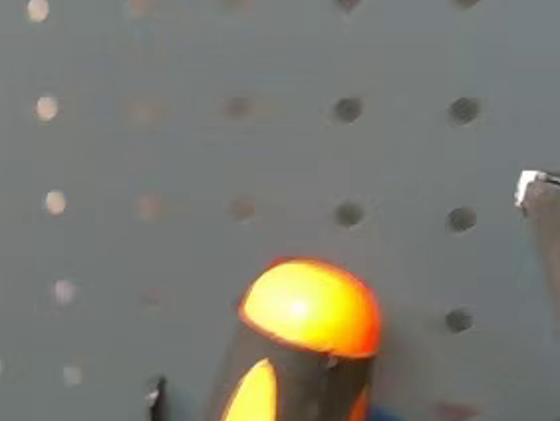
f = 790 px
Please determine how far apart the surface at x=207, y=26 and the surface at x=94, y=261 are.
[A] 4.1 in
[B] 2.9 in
B
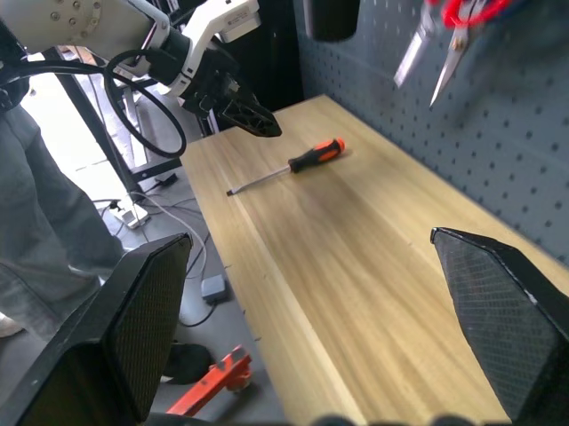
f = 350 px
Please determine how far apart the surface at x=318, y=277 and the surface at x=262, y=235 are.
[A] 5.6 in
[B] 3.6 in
B
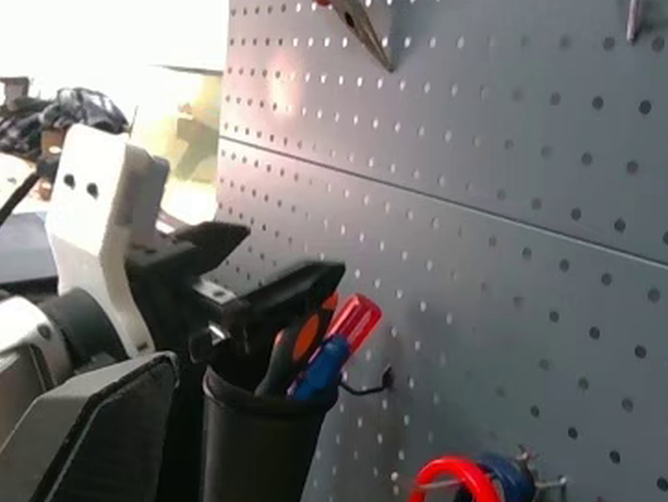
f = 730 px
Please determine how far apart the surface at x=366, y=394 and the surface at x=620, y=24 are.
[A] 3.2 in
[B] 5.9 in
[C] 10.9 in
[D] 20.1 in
C
